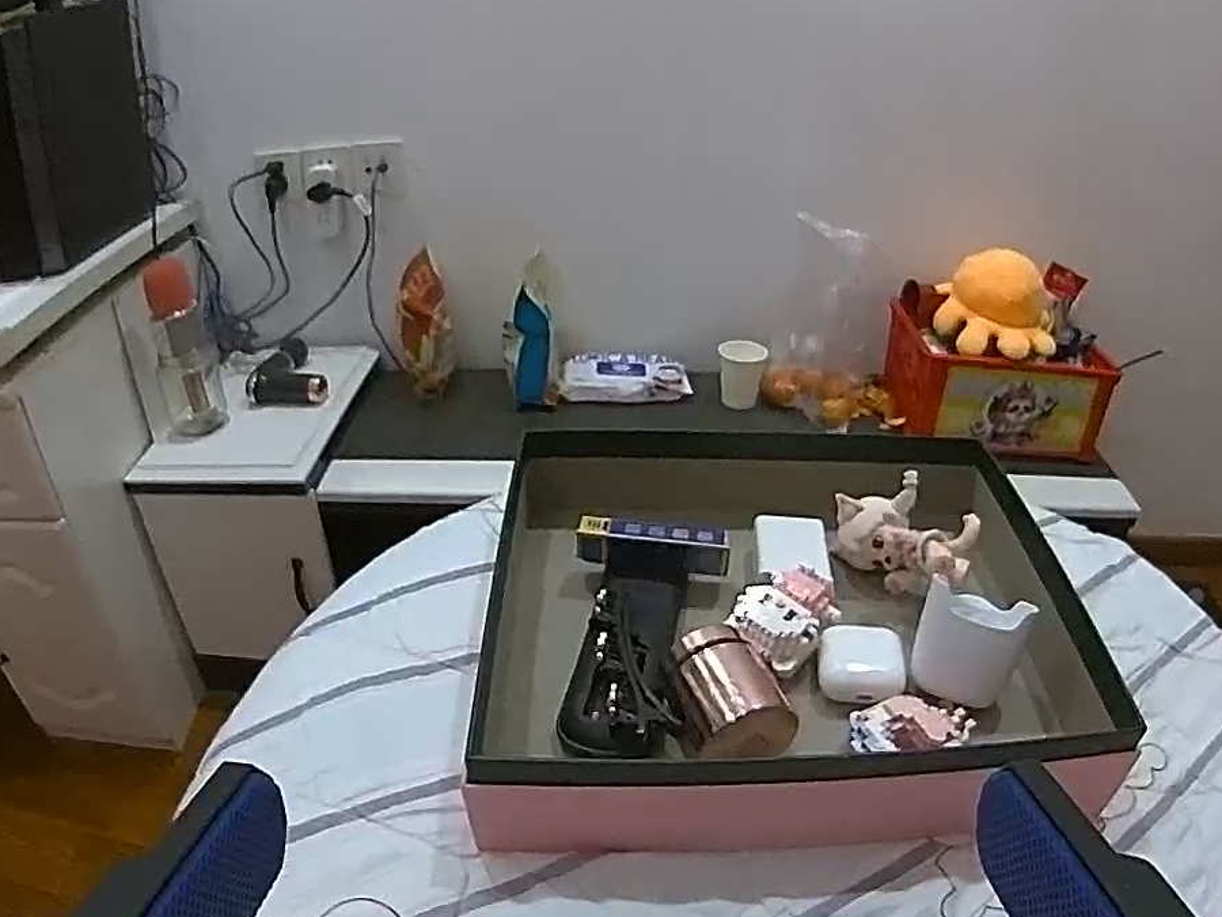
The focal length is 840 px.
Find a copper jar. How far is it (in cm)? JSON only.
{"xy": [733, 688], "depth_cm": 33.9}
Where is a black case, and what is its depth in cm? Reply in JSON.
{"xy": [625, 674], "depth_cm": 36.7}
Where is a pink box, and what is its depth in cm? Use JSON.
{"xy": [781, 817], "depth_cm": 31.2}
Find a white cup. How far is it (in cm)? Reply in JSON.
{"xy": [971, 640], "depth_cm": 36.0}
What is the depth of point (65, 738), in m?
1.187
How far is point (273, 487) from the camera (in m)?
1.052
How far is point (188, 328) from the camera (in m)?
1.032
